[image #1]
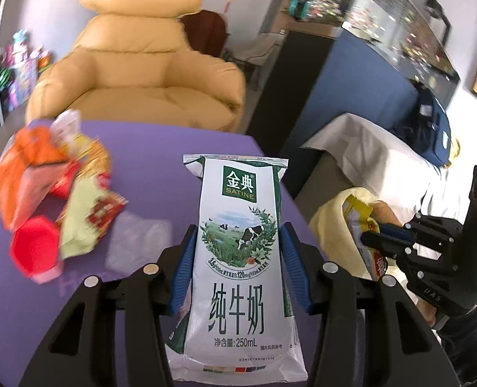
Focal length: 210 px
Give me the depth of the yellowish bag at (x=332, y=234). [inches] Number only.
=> 14.1
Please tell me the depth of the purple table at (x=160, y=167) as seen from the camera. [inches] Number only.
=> 12.8
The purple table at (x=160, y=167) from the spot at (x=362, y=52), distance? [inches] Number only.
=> 27.8
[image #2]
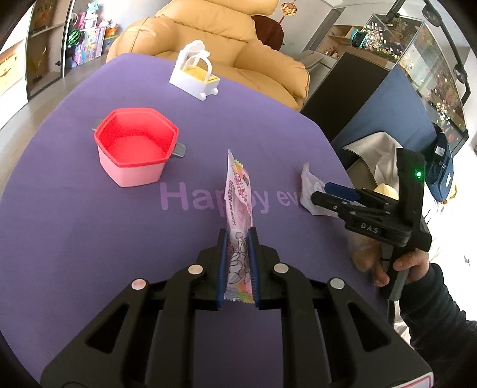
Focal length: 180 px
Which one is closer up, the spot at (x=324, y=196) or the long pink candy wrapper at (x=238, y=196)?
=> long pink candy wrapper at (x=238, y=196)
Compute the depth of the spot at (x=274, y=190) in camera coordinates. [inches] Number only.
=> 8.3
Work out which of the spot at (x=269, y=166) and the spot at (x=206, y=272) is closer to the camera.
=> spot at (x=206, y=272)
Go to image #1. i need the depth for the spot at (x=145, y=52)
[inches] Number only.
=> 28.5
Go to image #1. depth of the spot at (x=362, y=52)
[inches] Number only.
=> 18.9
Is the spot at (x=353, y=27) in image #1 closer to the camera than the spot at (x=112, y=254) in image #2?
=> no
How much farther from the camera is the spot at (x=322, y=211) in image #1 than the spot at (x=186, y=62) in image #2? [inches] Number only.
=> 7.9
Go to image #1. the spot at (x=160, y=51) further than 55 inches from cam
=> no
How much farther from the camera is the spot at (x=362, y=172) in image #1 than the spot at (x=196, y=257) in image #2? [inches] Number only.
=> 17.0
